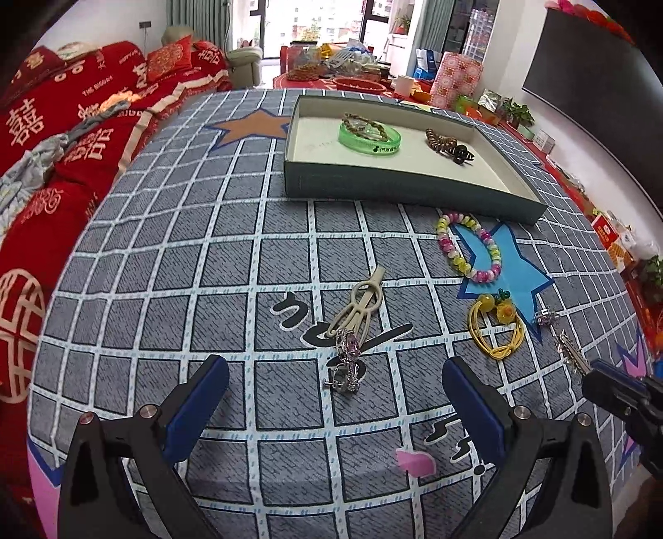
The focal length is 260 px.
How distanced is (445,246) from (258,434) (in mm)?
178

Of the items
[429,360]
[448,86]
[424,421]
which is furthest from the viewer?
[448,86]

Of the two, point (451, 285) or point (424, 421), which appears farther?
point (451, 285)

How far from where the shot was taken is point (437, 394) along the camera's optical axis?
0.121 m

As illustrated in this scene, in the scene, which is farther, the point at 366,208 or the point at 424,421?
the point at 366,208

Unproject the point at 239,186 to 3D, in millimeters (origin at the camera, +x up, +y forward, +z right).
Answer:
(86, 204, -84)

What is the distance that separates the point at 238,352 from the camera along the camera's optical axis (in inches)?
4.86

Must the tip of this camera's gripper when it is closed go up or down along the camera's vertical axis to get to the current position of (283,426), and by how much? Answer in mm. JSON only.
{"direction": "down", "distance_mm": 32}

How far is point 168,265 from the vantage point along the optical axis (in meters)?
0.148

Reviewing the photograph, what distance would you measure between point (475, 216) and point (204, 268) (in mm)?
244

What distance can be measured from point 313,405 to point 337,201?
15.5cm

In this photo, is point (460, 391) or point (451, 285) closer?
point (460, 391)

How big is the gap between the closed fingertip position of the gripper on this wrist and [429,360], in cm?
5.4

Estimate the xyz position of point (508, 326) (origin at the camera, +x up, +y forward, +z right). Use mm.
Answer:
(-31, 152, 125)

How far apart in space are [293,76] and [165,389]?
1164 millimetres

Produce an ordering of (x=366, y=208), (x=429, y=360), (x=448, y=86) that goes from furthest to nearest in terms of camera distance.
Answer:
1. (x=448, y=86)
2. (x=366, y=208)
3. (x=429, y=360)

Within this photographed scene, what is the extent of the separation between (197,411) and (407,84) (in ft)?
3.819

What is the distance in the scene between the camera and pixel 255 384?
115mm

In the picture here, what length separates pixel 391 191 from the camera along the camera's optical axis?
0.662ft

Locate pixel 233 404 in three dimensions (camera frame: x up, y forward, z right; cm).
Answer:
(-5.8, 10.7, -4.9)

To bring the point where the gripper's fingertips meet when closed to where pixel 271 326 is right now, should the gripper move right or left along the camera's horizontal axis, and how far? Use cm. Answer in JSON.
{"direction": "left", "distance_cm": 3.4}

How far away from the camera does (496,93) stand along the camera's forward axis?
1.648 m

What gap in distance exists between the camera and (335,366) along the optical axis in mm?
126

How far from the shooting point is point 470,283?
17.0cm

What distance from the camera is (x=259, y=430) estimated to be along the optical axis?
0.334 ft

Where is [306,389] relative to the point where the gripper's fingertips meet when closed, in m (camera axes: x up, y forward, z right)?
(-0.017, -0.013, -0.014)

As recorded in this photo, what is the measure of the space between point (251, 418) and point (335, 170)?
0.174 metres
